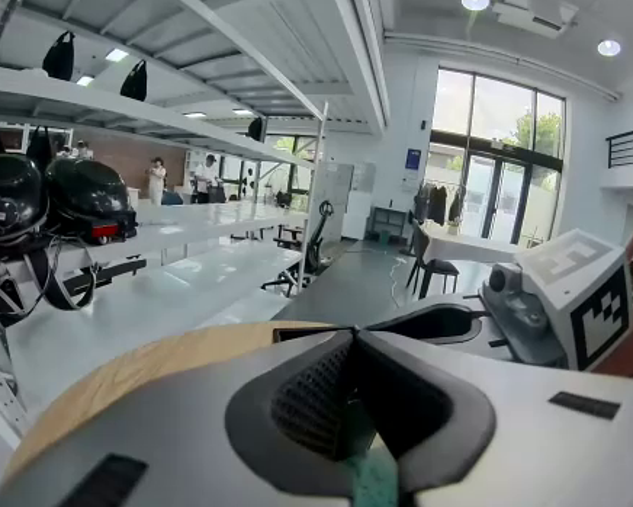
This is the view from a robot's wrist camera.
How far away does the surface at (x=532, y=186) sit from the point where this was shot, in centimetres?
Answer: ~345.5 centimetres
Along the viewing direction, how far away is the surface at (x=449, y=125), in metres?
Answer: ~3.807 metres
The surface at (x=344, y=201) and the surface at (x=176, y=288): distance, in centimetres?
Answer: ~392.3 centimetres
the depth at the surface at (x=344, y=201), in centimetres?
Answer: ~462.7 centimetres
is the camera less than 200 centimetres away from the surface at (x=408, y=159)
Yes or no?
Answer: No
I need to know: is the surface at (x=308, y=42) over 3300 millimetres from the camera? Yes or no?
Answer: No
